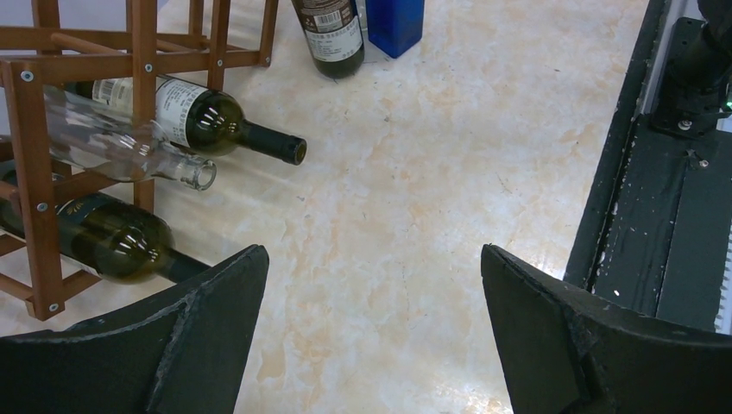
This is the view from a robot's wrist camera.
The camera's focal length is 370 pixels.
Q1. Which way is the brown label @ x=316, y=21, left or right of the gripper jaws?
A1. left

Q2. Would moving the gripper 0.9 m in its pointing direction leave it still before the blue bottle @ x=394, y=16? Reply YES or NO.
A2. NO

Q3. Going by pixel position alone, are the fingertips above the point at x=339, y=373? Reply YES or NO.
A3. YES

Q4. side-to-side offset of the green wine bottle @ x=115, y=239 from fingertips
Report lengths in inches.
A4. left: 9.4 in

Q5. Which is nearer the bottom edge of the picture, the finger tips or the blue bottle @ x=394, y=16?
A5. the finger tips

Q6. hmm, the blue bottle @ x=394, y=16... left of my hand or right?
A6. right

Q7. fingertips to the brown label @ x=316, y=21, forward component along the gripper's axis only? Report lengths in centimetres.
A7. 35.9 cm

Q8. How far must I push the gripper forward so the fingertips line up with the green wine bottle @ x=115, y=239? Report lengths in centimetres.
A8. 11.6 cm

